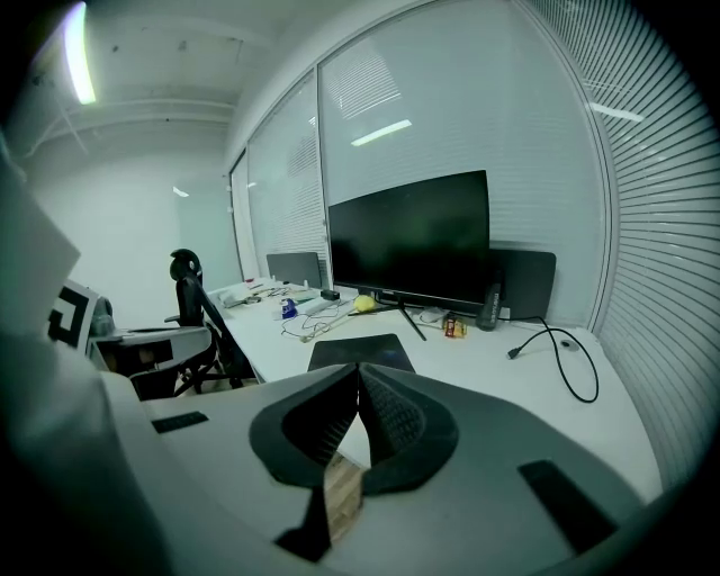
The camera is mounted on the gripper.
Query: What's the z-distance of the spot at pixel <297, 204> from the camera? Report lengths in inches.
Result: 42.8
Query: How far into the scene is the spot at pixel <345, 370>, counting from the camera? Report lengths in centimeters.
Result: 9.6
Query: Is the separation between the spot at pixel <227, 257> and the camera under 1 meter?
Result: nope
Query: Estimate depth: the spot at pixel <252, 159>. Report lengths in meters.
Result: 1.423
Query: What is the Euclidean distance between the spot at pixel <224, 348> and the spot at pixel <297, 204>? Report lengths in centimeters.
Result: 105.0
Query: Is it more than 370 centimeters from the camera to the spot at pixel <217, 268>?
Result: nope
